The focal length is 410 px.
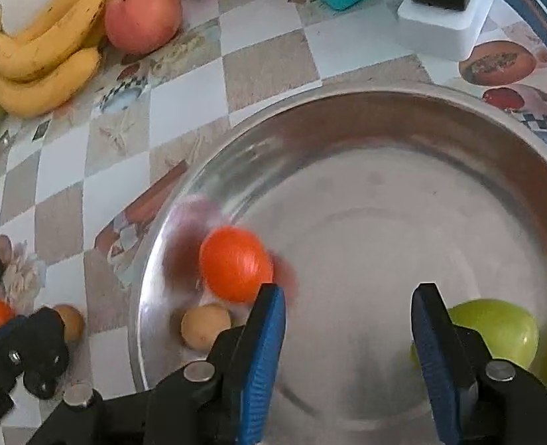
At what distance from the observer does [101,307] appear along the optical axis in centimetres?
25.8

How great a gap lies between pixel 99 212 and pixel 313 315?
0.180m

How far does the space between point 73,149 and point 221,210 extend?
7.30 inches

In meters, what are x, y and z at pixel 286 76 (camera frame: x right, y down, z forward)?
(0.007, -0.100, 0.269)

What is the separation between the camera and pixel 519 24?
0.219 metres

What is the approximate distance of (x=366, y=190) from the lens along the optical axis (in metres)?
0.217

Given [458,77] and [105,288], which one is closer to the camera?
[458,77]

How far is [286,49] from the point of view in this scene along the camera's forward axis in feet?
0.919

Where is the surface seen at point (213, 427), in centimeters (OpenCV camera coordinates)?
(-1.3, 4.0, 7.2)

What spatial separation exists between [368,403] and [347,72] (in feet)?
0.662

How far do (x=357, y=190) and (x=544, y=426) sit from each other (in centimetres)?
17.5

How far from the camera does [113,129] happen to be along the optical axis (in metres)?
0.314

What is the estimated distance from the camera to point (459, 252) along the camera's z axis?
188mm

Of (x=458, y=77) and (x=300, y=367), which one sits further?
(x=458, y=77)

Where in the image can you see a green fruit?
(492, 331)

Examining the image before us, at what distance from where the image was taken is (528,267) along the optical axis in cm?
16.8

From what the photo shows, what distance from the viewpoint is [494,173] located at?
0.183 metres

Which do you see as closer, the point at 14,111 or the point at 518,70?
the point at 518,70
